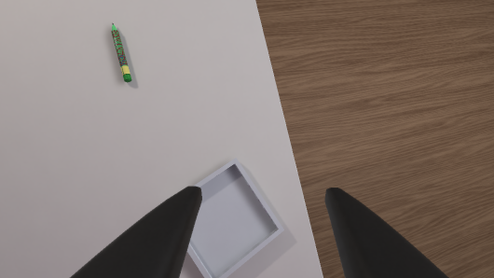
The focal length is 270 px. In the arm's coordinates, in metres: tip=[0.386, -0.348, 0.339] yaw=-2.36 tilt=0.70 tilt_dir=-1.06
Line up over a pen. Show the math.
Pen: at (120, 54)
Where the gripper would land, going straight down: (216, 190)
Gap right in the picture ≈ -0.140 m
Gap up in the picture ≈ 0.183 m
Picture right, in the arm's axes = (cos(yaw), sin(yaw)) = (cos(-2.36), sin(-2.36)) = (-0.710, -0.704)
Picture up, in the arm's axes = (-sin(yaw), cos(yaw)) = (0.704, -0.710)
Move = gap right × picture right + gap up × picture up = -0.140 × (-0.710, -0.704) + 0.183 × (0.704, -0.710) = (0.228, -0.031) m
Goal = tip + move = (0.386, -0.348) + (0.228, -0.031) = (0.614, -0.379) m
Distance to move = √(0.228² + (-0.031)²) = 0.230 m
Already lined up (within 0.02 m)? 0.230 ≥ 0.02, so no
